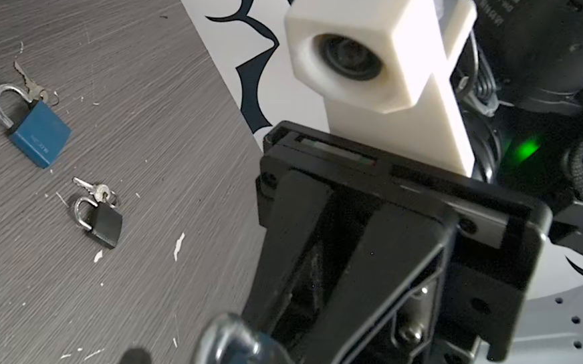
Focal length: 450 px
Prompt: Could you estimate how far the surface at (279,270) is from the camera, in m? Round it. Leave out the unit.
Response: 0.15

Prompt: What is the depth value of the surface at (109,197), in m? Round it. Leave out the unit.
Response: 0.41

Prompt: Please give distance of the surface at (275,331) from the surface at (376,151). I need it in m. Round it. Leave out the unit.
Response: 0.07

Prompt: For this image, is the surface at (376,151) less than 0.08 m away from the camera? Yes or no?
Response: No

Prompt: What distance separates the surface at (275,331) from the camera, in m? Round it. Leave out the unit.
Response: 0.15

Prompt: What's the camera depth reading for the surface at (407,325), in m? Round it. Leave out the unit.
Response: 0.17

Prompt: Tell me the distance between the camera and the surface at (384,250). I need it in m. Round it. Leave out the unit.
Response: 0.15

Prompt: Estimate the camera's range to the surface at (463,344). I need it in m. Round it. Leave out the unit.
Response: 0.18

